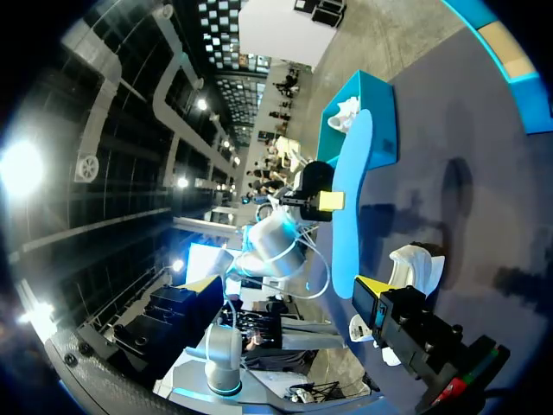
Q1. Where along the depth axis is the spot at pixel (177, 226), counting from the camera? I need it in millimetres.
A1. 5891 millimetres

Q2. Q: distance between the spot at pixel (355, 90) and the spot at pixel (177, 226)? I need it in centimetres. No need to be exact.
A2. 701 centimetres

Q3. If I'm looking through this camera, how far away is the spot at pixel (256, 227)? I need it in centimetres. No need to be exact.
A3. 47 centimetres

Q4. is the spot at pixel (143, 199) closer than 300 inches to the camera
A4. yes

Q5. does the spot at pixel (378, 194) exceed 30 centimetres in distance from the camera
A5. yes

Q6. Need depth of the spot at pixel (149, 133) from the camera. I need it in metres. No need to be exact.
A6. 3.82 metres

